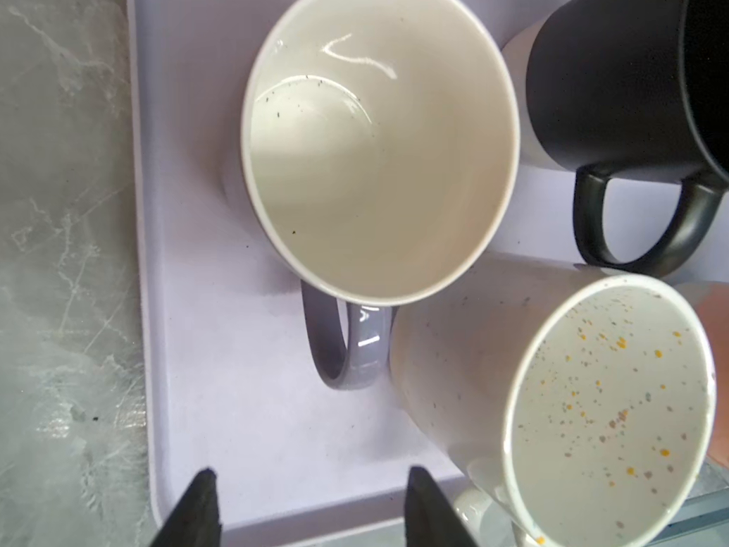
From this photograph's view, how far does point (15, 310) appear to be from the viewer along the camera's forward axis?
6.92 inches

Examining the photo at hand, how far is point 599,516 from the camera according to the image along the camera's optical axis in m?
0.191

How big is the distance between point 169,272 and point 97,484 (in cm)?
8.9

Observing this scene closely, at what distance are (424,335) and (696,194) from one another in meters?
0.106

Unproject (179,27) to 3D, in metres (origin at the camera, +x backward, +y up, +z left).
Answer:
(-0.181, 0.095, 0.077)

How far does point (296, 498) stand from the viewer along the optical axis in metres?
0.234

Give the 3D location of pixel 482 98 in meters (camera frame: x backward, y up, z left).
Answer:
(-0.151, 0.053, -0.037)

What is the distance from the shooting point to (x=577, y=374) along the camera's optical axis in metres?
0.235

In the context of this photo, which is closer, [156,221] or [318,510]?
[156,221]

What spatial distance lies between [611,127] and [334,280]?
0.397 ft

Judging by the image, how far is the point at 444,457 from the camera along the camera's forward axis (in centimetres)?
26.4

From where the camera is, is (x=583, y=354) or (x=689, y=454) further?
(x=583, y=354)

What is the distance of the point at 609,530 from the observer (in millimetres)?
186

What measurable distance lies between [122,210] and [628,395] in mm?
220

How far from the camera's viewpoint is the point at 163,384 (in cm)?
20.0

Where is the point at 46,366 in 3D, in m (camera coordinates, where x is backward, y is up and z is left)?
(-0.183, -0.035, 0.130)

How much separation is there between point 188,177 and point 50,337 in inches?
3.24

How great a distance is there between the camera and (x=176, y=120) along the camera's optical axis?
0.186 metres

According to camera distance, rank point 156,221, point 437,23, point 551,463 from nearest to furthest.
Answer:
point 437,23, point 156,221, point 551,463

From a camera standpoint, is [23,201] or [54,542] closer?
[23,201]

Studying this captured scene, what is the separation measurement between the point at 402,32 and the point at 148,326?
0.141m

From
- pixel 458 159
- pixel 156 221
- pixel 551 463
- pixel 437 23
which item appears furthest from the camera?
pixel 551 463

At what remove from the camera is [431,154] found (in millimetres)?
182
